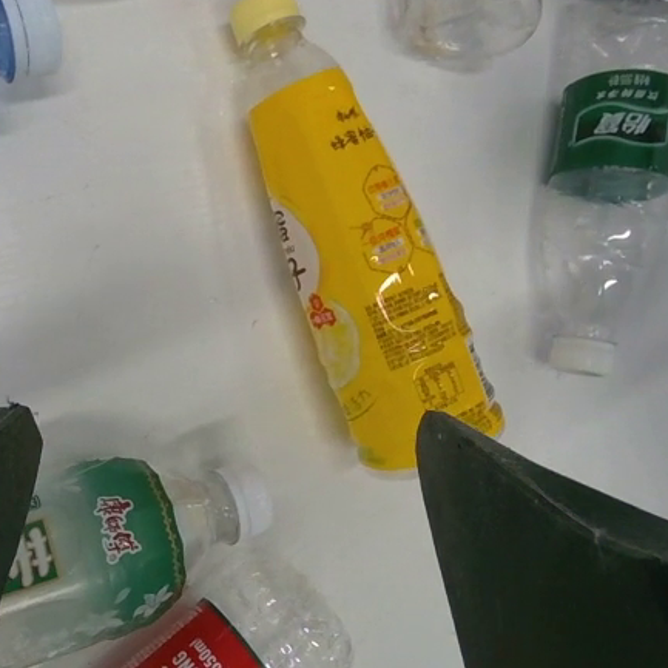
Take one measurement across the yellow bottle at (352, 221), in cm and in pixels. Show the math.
Real size ~ 5.8 cm
Edge pixels: (283, 250), (411, 197)
Apparent size = sqrt((411 - 283)**2 + (250 - 197)**2) = 139 px
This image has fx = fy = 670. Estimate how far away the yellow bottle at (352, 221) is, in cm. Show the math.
Distance from the camera = focal length * real size / apparent size = 670 * 5.8 / 139 = 28.0 cm
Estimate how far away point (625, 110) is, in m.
0.355
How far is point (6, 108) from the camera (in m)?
0.267
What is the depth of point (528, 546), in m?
0.089
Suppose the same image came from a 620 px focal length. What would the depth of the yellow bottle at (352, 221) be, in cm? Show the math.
Distance from the camera = focal length * real size / apparent size = 620 * 5.8 / 139 = 25.9 cm
